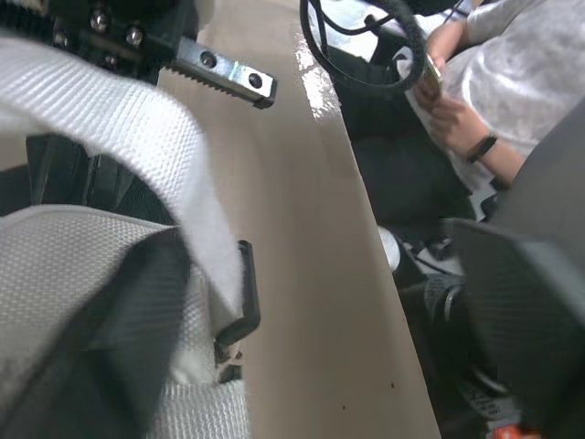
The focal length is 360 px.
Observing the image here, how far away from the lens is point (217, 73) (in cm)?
13.5

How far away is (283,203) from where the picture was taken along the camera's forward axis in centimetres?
20.8

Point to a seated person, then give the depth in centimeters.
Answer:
(521, 73), 76.3 centimeters

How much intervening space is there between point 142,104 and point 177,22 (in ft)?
0.183

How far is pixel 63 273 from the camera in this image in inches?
3.53

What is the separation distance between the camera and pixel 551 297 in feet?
0.208

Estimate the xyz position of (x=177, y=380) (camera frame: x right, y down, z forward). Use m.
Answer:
(-0.028, 0.038, 0.083)

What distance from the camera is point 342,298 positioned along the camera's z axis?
18.7cm

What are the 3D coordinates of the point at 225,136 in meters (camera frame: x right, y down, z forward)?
(-0.043, -0.050, 0.220)

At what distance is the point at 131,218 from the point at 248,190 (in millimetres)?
101

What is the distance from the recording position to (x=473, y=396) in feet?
0.860

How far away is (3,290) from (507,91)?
2.953ft

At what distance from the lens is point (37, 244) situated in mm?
88

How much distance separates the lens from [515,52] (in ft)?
2.570

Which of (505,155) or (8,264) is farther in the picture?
(505,155)

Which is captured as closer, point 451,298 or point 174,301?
point 174,301

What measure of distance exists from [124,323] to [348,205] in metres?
0.182

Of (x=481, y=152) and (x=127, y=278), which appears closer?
(x=127, y=278)
